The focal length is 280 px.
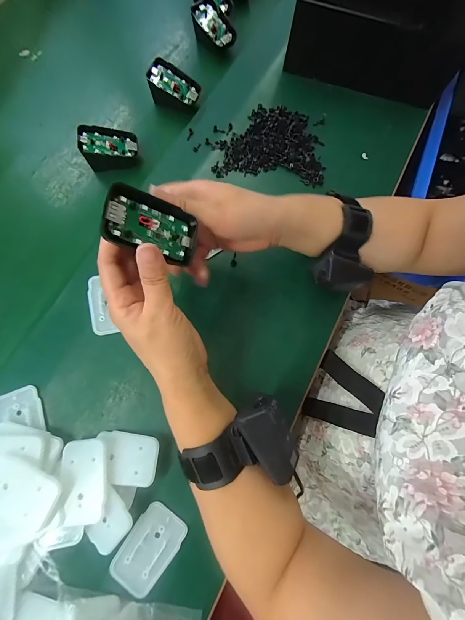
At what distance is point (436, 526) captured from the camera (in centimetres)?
14.8

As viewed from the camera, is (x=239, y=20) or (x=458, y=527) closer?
(x=458, y=527)

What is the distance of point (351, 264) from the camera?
28.8cm

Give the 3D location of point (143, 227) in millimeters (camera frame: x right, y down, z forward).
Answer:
(-65, -61, 206)

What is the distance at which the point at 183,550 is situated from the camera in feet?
0.858

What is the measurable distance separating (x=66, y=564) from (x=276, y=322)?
0.298 meters

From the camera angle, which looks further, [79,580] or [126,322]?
[79,580]

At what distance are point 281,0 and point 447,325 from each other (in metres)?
0.618

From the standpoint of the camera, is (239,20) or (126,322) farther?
(239,20)

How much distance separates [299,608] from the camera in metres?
0.186

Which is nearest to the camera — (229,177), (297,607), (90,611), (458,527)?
(458,527)

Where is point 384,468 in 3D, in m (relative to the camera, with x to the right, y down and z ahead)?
(0.106, 0.111, 0.197)

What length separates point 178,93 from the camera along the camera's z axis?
38.5 centimetres

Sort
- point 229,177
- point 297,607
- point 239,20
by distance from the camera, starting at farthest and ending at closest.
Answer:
point 239,20 > point 229,177 > point 297,607

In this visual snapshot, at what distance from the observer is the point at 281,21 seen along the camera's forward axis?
505mm

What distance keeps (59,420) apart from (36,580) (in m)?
0.128

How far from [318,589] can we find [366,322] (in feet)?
0.978

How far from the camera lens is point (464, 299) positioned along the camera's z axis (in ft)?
0.691

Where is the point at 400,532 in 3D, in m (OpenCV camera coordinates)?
(0.099, 0.131, 0.166)

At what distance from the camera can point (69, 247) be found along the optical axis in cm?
71.0

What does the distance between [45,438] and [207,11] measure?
591 mm

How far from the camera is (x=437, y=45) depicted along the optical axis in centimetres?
44.4

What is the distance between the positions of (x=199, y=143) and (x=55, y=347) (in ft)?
1.029
